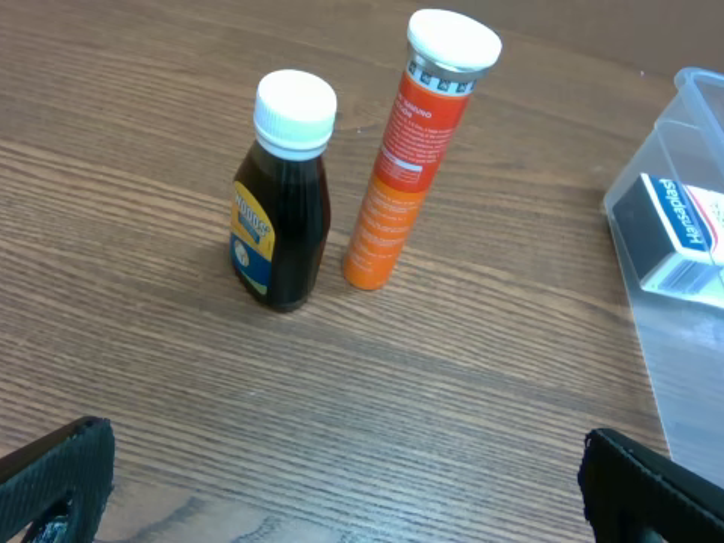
Prompt: what's the in-plane offset to the white cap at <294, 112> from the tool tip's line
Use millimeters. Roughly is fine. Write numbers in words.
Response: Left: seventeen millimetres, up: forty-seven millimetres.

Prompt: How far is the dark bottle displaced vertically from the end effector's aim, in the end effector frame? Use millimeters. Roughly is fine. Write numbers in words.
Response: Up: ten millimetres.

Prompt: How far sideways must you move the gripper to be aligned with the dark bottle? Use millimeters. Roughly is fine. Write numbers in words.
Response: Left: twenty-five millimetres.

Prompt: Report the distance the dark bottle lies ahead of the fingertips along the gripper's heading. Use millimeters. Roughly is fine. Write numbers in words.
Response: One hundred twenty millimetres.

Prompt: I need the approach-axis distance from the fingertips to the white cap at <294, 112>. Use millimeters. Roughly is fine. Write numbers in words.
Response: One hundred nine millimetres.

